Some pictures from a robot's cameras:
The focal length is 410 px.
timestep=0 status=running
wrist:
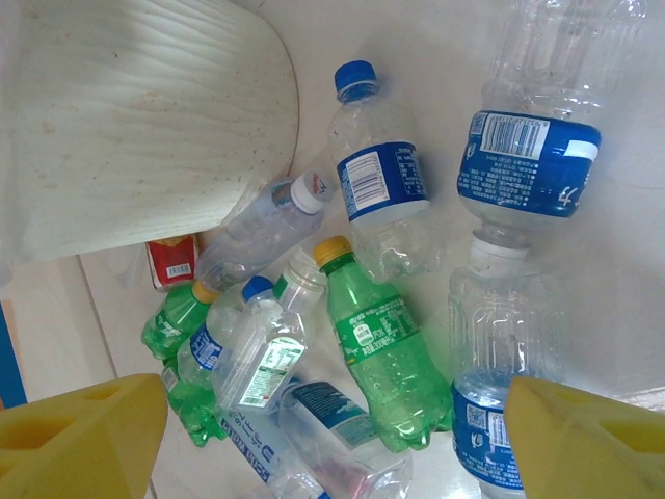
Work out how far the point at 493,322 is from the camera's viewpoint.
Roughly 22.1 centimetres
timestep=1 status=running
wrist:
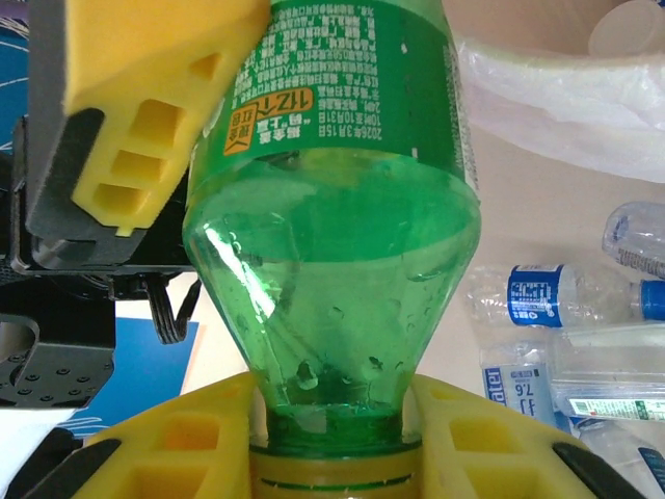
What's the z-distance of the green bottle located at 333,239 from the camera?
Roughly 6.7 centimetres
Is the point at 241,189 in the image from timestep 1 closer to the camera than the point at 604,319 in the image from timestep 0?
Yes
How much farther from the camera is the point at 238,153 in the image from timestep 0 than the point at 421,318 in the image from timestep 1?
25.4 centimetres
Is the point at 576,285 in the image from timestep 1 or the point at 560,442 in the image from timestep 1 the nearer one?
The point at 560,442 in the image from timestep 1
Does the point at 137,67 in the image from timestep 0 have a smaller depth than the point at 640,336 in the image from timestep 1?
Yes
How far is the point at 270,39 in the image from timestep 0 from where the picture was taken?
Roughly 35.7 centimetres
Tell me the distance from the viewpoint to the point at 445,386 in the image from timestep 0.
Roughly 28.0 centimetres
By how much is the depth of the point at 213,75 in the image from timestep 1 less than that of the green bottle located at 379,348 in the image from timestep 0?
20.2 centimetres
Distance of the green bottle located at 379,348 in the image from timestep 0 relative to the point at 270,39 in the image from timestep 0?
Roughly 27.8 centimetres
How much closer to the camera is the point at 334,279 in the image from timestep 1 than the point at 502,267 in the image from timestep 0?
15.6 centimetres
